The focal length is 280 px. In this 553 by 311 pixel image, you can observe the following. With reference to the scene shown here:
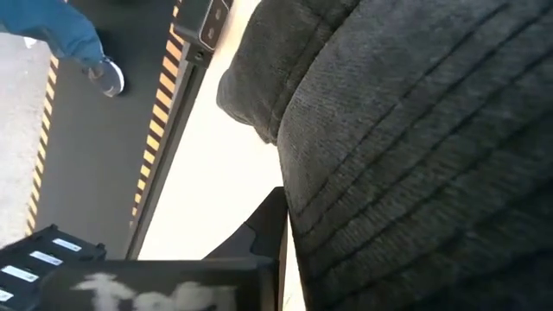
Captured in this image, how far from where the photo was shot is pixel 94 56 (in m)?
0.272

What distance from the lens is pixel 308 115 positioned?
0.074 meters

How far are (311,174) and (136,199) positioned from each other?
277 millimetres

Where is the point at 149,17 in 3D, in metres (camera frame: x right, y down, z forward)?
(-0.122, -0.132, 0.266)

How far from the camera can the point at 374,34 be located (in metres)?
0.060

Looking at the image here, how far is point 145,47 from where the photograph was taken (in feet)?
0.882

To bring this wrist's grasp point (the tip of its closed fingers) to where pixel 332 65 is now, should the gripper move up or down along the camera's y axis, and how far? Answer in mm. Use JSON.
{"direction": "up", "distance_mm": 41}

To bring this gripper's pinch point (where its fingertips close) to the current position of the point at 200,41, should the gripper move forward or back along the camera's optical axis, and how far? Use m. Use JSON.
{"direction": "forward", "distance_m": 0.113}

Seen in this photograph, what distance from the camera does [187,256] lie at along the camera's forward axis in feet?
0.935

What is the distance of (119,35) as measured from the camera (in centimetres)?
27.1

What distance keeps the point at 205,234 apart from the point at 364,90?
0.258m

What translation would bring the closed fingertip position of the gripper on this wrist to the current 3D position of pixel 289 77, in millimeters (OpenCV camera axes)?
(-6, -45, -16)

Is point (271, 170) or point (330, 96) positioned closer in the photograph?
point (330, 96)

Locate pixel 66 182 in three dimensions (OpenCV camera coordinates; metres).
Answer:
(-0.231, 0.029, 0.305)

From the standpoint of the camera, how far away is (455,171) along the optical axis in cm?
4.3

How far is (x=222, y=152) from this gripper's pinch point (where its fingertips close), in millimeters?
177

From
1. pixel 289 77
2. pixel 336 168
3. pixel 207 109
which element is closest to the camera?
pixel 336 168

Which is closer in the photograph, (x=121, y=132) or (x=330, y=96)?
(x=330, y=96)

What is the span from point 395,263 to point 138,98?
0.945ft

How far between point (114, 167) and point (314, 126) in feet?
0.943

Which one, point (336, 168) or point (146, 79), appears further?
point (146, 79)

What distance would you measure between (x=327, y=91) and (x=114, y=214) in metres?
0.313

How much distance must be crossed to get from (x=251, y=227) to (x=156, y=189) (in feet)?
0.772

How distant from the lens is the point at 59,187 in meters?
0.307

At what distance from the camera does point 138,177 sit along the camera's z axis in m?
0.291

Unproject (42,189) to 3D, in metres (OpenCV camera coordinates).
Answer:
(-0.259, 0.037, 0.308)

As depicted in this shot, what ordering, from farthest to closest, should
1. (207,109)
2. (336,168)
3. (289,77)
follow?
1. (207,109)
2. (289,77)
3. (336,168)
